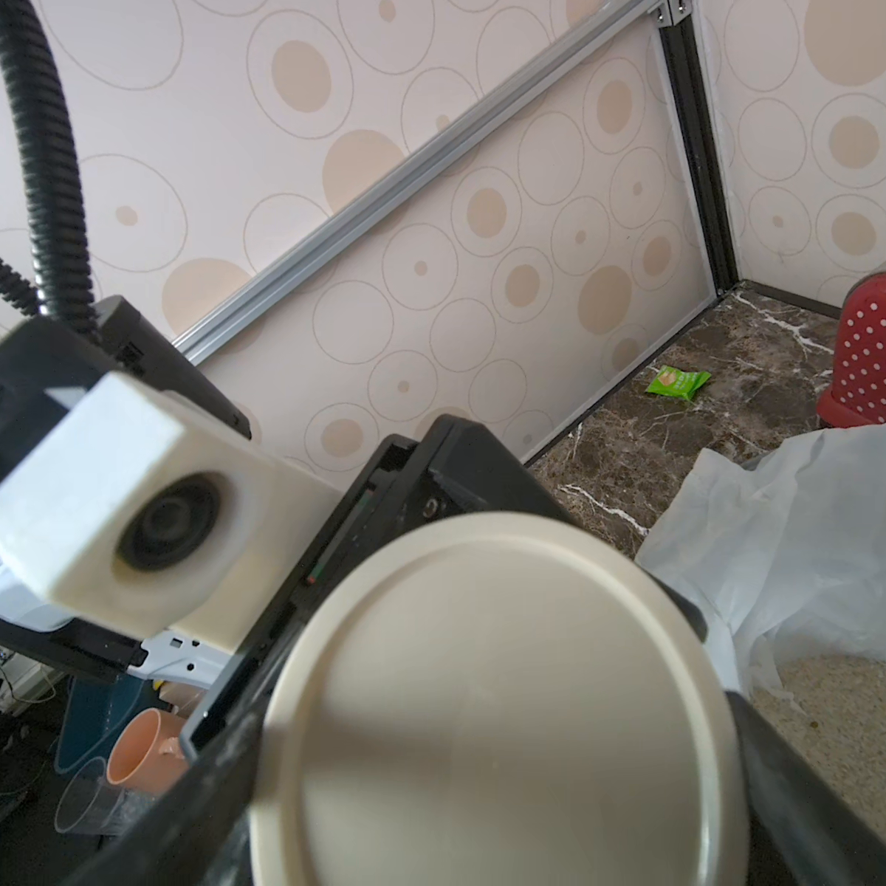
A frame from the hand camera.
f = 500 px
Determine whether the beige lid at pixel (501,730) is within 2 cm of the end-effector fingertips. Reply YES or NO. YES
